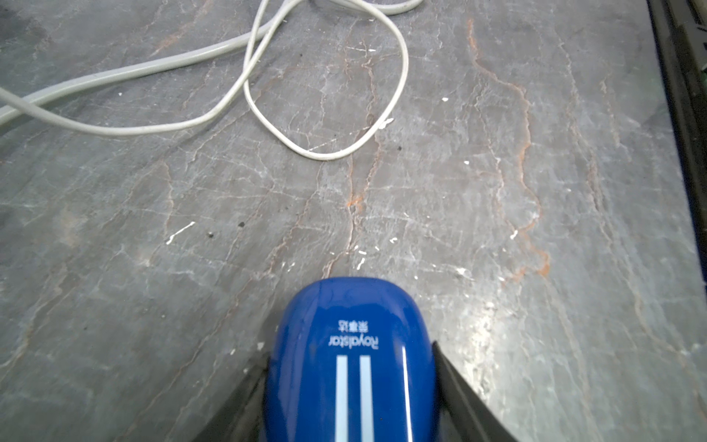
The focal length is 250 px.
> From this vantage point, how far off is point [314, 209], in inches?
I'd estimate 5.3 in.
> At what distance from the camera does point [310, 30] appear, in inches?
The camera is 8.6 in from point [310, 30].
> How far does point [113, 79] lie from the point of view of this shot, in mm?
Close to 171 mm.
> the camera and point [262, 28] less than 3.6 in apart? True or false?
false
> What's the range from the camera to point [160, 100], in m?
Looks like 0.169 m.
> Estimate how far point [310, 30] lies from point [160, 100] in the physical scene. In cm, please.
About 13.5 cm apart.
